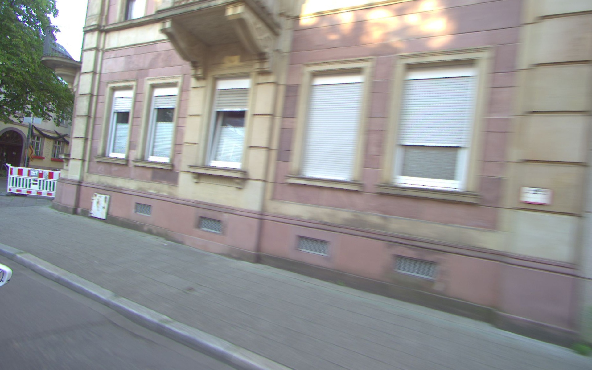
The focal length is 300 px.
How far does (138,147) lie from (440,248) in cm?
712

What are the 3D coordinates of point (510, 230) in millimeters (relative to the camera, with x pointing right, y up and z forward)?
(2829, -477, 4036)

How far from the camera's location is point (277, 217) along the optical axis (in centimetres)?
562

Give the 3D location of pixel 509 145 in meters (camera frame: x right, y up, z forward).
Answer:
(2.90, 0.62, 4.15)

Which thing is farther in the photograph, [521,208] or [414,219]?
[414,219]

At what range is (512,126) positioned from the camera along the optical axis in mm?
4147

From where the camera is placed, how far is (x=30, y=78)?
20.3 m

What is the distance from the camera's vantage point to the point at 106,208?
788cm

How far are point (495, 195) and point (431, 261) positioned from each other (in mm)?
1216

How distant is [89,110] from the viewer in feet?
28.2

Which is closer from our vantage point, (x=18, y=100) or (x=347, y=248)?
(x=347, y=248)

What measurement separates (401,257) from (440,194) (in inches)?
42.1

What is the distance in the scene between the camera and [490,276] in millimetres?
4027

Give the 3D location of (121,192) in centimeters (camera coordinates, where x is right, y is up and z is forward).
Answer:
(-447, 1, 773)

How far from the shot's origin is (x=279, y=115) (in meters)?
5.78

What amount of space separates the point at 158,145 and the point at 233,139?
251cm

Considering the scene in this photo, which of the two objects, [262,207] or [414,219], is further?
[262,207]

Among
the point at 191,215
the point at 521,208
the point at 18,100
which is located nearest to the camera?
the point at 521,208

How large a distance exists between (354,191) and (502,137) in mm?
2191

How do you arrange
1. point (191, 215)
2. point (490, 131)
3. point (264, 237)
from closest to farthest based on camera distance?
point (490, 131) < point (264, 237) < point (191, 215)

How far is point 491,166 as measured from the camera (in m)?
4.23

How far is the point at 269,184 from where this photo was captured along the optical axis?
5798 millimetres

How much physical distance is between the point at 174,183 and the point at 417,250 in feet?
17.6
